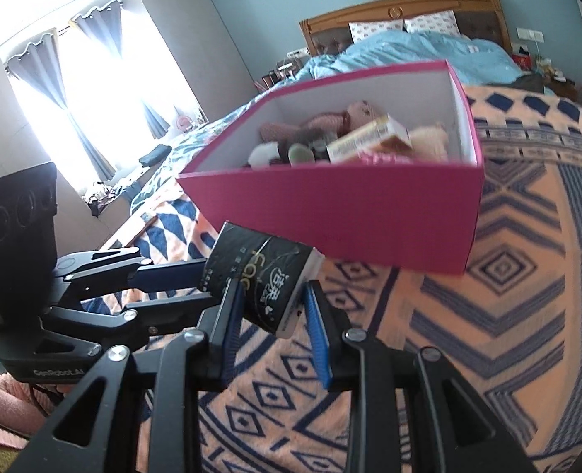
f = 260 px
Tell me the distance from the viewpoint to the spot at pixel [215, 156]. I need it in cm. 31.2 cm.
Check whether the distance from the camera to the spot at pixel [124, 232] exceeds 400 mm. Yes.
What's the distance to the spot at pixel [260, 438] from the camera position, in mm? 145 mm.
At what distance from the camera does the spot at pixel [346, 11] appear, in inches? 56.7 in.
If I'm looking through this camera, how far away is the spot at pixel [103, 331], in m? 0.089 m.
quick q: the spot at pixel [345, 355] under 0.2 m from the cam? Yes.
